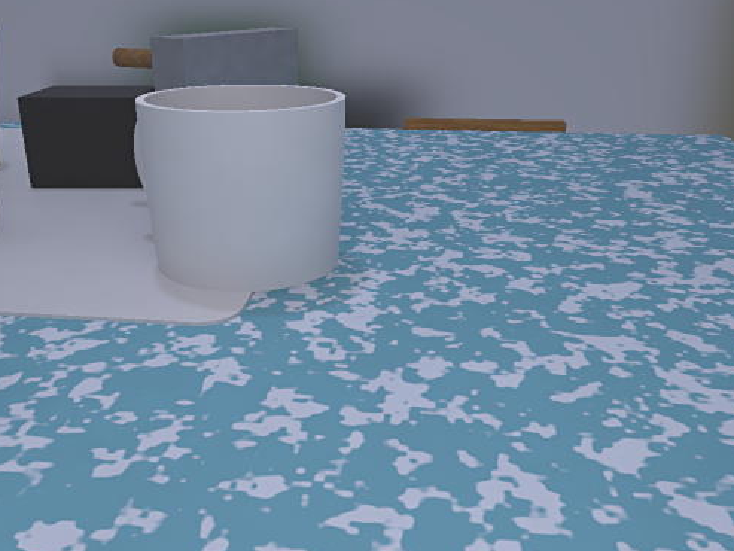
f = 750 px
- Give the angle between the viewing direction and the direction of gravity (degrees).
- Approx. 69 deg
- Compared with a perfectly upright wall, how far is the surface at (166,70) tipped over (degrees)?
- Approx. 0 deg
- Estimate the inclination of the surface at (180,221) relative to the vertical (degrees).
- Approx. 3 deg
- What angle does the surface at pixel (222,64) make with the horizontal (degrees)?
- Approx. 90 deg
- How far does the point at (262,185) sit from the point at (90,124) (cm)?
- Approx. 23 cm
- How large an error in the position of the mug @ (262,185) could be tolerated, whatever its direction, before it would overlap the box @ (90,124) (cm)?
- Approx. 10 cm
